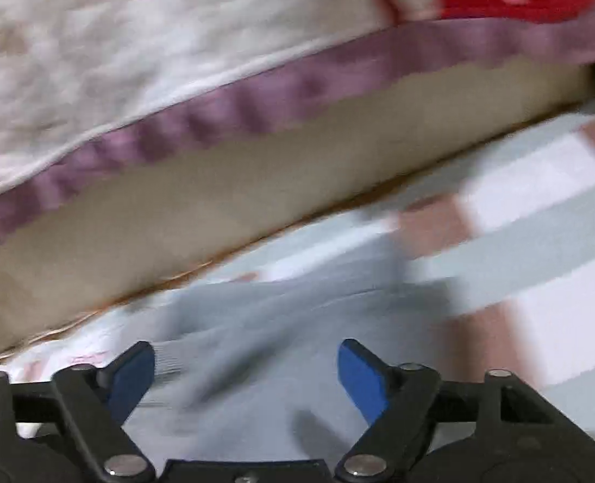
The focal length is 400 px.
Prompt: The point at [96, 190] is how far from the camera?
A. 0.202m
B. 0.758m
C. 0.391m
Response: C

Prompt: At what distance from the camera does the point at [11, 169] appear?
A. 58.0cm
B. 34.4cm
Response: B

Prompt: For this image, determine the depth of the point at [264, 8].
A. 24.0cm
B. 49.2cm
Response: A

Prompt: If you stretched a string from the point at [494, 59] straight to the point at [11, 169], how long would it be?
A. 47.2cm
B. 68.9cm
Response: A

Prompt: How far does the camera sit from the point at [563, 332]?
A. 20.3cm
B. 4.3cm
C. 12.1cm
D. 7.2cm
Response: A

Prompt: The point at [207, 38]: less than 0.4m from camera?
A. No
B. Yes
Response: B

